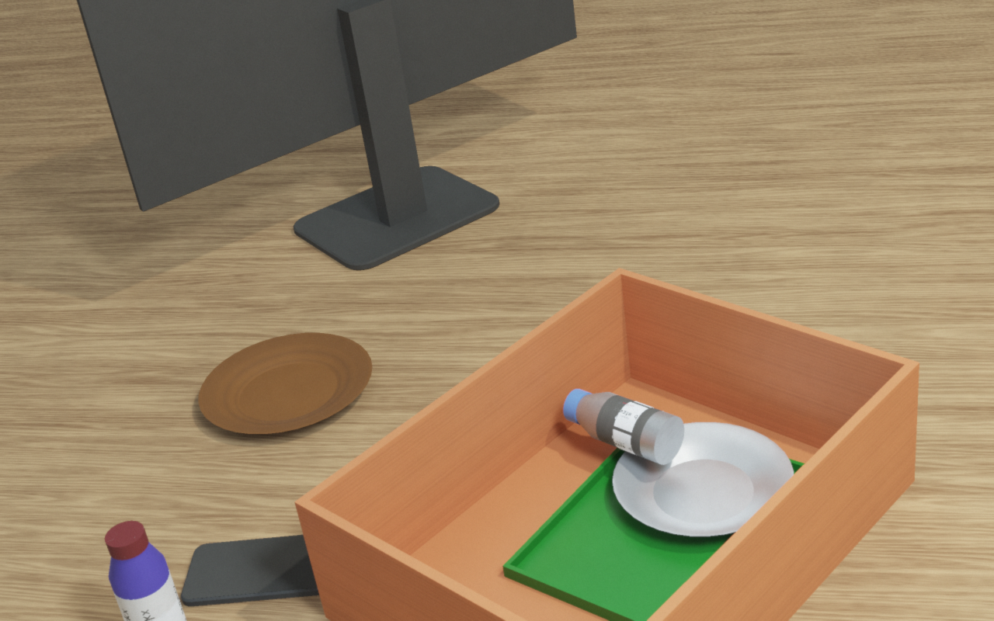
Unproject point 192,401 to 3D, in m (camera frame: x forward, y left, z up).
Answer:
(1.364, 0.311, -0.093)

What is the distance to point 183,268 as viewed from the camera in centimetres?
161.6

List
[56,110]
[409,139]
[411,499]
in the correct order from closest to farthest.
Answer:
1. [411,499]
2. [409,139]
3. [56,110]

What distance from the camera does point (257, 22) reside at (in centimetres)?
144.3

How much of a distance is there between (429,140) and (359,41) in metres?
0.361

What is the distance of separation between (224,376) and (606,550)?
0.484m

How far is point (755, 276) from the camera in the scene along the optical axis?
1428 millimetres

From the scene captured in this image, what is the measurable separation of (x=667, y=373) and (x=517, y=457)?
17.1 centimetres

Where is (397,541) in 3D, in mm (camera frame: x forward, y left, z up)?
(1099, 81, -190)

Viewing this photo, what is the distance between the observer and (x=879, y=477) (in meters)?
1.059

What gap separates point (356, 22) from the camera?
1.486 metres

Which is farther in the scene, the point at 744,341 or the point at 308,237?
the point at 308,237

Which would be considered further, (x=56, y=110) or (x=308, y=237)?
(x=56, y=110)

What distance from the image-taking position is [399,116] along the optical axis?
1.565m

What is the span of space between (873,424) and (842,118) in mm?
804

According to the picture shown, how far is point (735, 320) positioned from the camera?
116.1 centimetres

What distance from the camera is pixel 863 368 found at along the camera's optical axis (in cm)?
108.7

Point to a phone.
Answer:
(249, 571)

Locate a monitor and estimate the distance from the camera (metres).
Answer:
(304, 89), 1.507 metres
